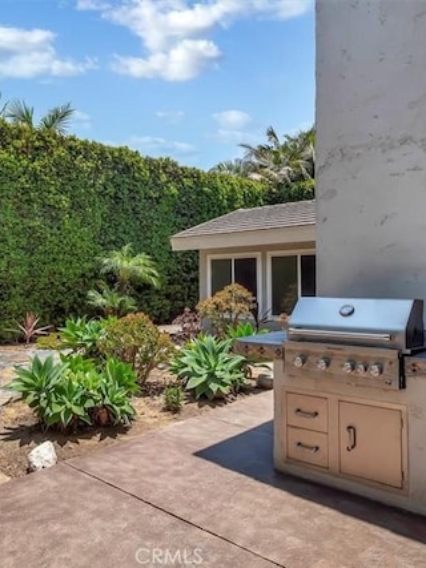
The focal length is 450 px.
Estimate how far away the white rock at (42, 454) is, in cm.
414.1
